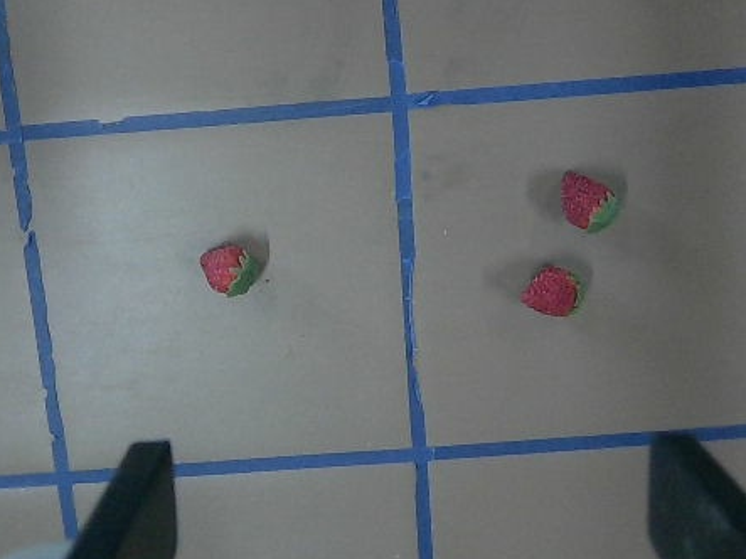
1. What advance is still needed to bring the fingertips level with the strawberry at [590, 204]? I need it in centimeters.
Estimated 31.2 cm.
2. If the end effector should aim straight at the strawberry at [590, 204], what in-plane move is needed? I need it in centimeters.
Translate 13.0 cm right and 0.7 cm up.
